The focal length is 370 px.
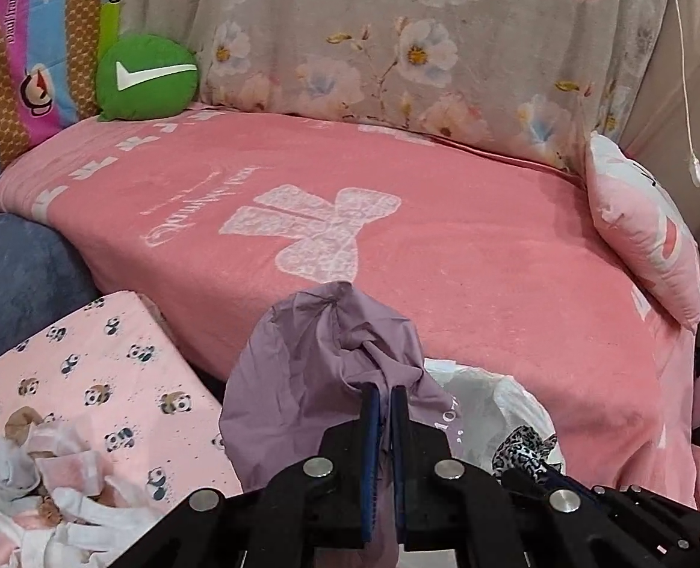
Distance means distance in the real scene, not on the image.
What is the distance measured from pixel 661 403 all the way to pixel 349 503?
511 millimetres

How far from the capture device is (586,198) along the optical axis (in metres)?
0.761

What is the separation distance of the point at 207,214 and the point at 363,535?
0.545 metres

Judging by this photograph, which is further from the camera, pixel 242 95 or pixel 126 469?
pixel 242 95

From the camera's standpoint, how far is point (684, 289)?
19.92 inches

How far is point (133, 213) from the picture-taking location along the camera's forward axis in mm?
519

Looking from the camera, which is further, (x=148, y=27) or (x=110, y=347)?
(x=148, y=27)

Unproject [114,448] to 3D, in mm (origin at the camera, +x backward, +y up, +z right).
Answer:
(-285, -156, -238)

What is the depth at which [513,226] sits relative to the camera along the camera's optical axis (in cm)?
59.6

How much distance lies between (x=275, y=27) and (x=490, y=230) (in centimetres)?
78.5

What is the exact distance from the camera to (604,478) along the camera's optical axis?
36.3 cm

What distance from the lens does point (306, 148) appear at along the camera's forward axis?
77.2cm

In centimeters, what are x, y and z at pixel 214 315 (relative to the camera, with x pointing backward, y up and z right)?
(-47.5, -4.1, -18.3)

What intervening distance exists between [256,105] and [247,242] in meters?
0.746

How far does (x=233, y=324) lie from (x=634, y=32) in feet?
3.260

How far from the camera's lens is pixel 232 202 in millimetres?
563

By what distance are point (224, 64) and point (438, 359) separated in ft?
3.367

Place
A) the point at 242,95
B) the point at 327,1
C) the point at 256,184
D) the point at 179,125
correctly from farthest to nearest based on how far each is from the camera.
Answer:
the point at 242,95
the point at 179,125
the point at 327,1
the point at 256,184

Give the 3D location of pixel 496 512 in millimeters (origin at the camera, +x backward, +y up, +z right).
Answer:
(-56, -43, 27)

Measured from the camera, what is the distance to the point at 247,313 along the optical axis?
449 mm

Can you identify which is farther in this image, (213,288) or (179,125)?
(179,125)

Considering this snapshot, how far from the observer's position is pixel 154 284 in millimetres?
488

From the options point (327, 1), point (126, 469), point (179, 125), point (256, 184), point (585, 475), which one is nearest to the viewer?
point (126, 469)
